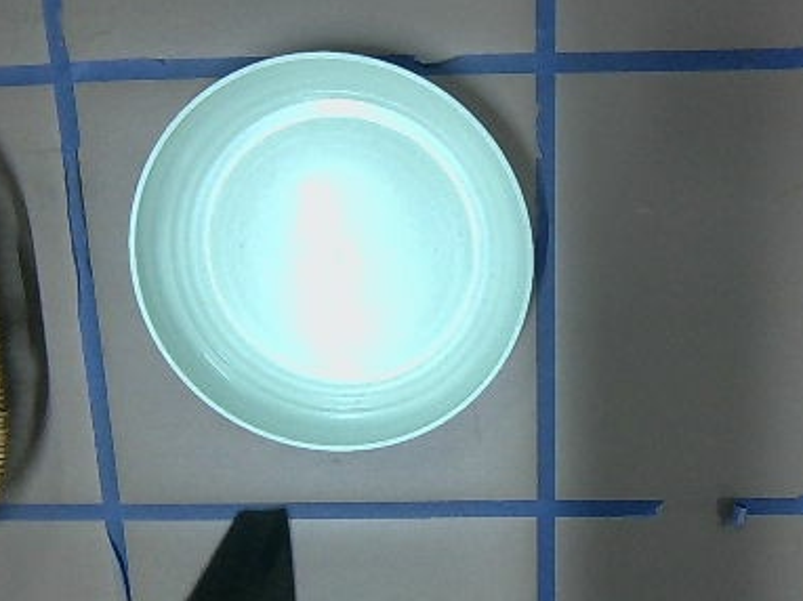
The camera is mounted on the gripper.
Input: The gripper tips — how far from the plate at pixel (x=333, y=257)? [mm] Just the number.
Output: 354
